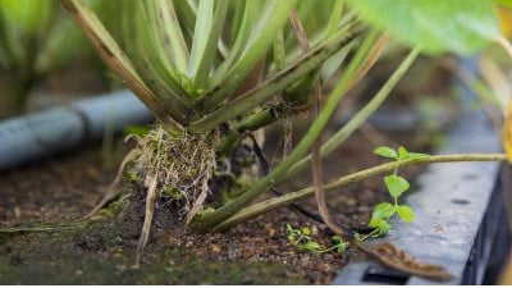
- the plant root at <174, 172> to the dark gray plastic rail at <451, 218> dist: 15.5 centimeters
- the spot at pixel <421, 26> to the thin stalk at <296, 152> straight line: 11.3 centimeters
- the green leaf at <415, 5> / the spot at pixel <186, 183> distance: 17.8 centimeters
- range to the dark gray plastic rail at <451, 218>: 67.4 centimeters
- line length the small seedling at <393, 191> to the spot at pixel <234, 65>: 10.0 centimeters
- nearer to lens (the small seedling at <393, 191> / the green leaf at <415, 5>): the green leaf
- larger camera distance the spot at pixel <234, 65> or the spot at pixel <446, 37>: the spot at pixel <234, 65>
